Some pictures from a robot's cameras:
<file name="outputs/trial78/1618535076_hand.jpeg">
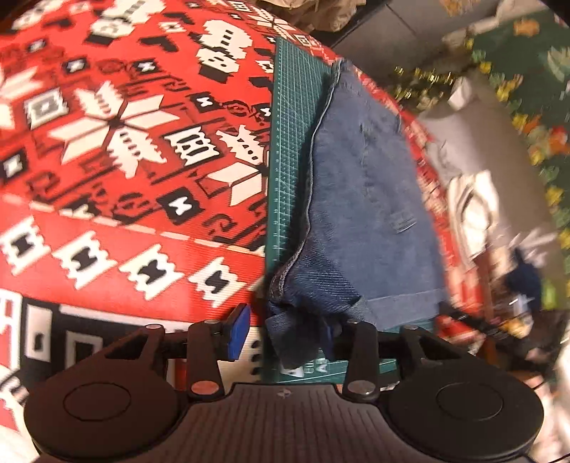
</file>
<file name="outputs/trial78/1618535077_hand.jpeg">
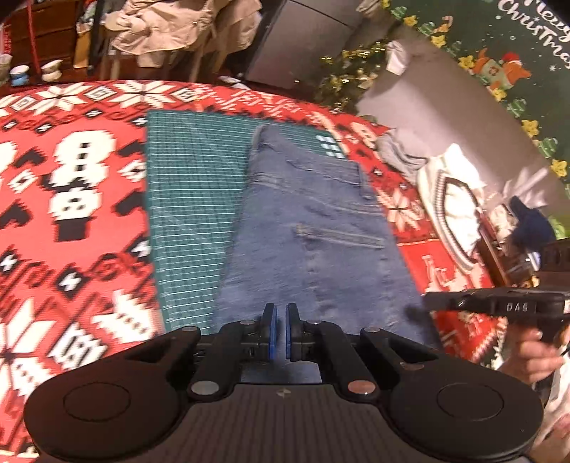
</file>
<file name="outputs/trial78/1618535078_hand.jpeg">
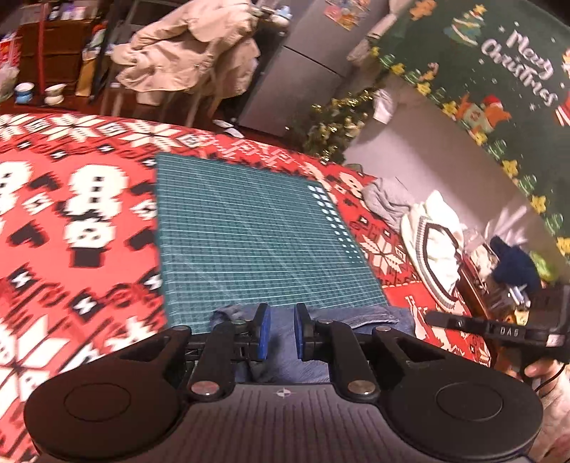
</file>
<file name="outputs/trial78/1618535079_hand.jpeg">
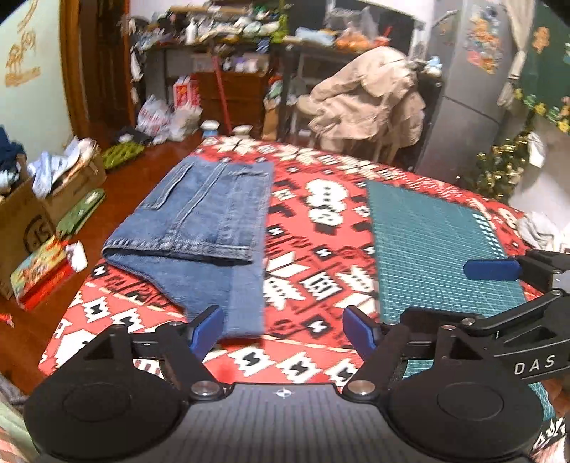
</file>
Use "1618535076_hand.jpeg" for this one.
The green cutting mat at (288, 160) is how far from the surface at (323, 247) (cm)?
8.6 centimetres
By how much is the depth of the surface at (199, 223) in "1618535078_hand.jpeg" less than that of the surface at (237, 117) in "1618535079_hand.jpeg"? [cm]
135.9 centimetres
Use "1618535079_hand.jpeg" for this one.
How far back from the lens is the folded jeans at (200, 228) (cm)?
27.5 centimetres
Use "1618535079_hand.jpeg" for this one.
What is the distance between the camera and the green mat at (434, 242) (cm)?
35.2 centimetres
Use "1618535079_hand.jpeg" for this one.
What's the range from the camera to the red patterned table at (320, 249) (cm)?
31.7 centimetres
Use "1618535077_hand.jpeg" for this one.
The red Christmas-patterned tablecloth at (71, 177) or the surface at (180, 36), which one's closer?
the red Christmas-patterned tablecloth at (71, 177)
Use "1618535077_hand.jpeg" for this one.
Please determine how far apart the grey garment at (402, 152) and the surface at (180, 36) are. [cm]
73.9 centimetres
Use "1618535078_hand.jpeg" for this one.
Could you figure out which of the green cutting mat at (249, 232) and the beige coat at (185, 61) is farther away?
the beige coat
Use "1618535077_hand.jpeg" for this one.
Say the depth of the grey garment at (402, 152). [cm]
44.4 centimetres
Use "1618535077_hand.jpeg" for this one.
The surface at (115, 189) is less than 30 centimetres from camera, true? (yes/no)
yes
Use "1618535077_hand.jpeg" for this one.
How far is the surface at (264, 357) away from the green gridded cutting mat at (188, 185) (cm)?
18.4 centimetres
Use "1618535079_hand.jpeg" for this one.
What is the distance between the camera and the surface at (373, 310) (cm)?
26.2 centimetres
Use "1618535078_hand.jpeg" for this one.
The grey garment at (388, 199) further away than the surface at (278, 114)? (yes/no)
no
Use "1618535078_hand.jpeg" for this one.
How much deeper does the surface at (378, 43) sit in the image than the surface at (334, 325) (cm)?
88.3 centimetres
